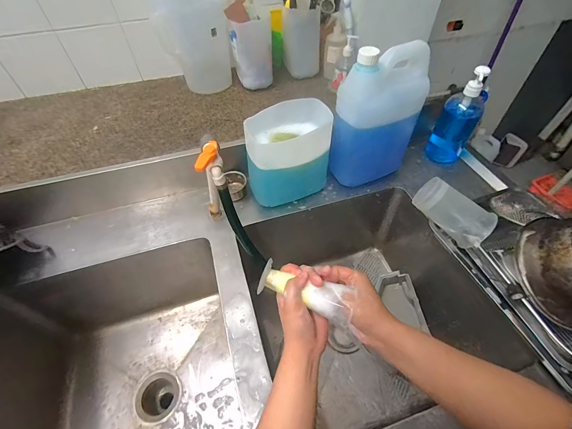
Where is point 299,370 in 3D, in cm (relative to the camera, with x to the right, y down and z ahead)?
(1.7, 19.0, 35.6)

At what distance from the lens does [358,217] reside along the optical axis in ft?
3.405

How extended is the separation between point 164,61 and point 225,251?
84.9cm

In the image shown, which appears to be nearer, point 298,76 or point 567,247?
point 567,247

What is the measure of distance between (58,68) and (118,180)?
617 mm

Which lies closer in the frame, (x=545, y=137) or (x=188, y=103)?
(x=188, y=103)

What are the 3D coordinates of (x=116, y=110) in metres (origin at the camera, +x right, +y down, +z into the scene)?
(-0.575, -0.351, 0.990)

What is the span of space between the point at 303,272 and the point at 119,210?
58.9 centimetres

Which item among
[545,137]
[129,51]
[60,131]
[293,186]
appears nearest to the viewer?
[293,186]

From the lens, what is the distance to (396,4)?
91.4 centimetres

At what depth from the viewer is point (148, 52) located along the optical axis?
1.058 m

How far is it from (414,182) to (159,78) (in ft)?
3.296

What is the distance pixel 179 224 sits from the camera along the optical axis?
0.709 metres

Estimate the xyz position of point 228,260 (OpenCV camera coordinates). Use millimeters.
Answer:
(-127, 101, 640)

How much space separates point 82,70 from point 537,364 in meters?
1.488

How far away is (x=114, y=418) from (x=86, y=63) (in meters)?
1.112

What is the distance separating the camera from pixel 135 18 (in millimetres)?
968

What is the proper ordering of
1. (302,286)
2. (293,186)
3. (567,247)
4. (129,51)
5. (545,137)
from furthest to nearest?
(545,137), (129,51), (293,186), (567,247), (302,286)

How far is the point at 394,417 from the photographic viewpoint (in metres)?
0.714

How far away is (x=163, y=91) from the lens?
107.2 centimetres

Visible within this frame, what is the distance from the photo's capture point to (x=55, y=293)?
2.472 ft

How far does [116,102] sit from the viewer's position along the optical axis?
3.354 feet

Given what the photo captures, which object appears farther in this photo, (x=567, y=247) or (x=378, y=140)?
(x=378, y=140)
